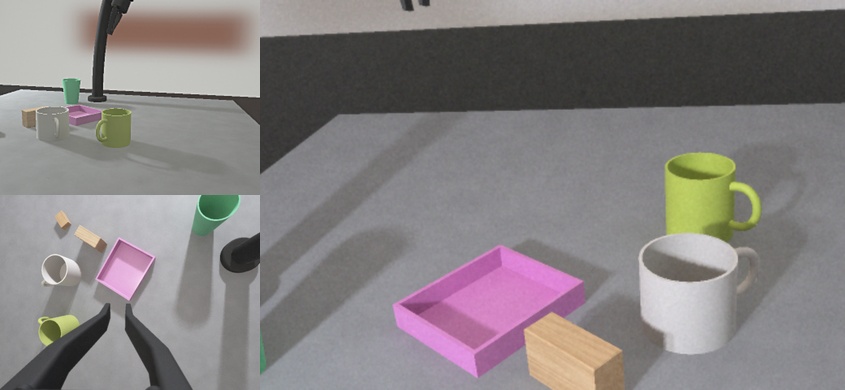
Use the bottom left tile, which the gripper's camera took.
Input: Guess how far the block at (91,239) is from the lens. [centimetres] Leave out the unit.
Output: 40.7
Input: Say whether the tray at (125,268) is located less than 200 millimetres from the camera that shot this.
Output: no
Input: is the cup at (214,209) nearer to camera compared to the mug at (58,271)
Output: yes
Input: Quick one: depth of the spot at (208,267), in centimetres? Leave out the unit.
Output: 38.4
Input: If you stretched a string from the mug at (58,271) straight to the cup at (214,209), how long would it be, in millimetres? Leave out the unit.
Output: 507
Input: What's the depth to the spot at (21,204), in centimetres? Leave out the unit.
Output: 53.5
